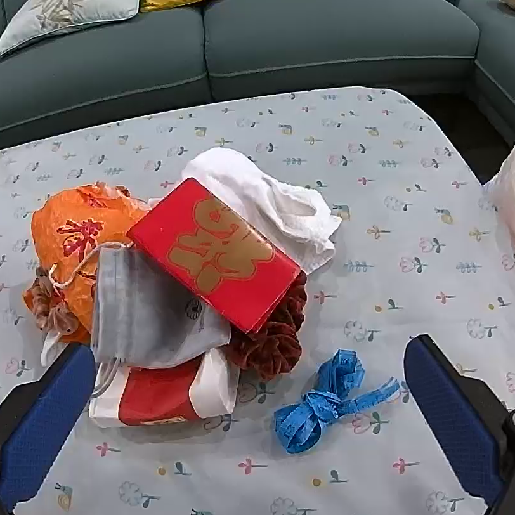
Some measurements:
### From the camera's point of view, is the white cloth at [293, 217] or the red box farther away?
the white cloth

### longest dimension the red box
~0.092 m

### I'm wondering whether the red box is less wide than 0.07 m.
yes

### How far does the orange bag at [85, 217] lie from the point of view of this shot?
~0.262 m

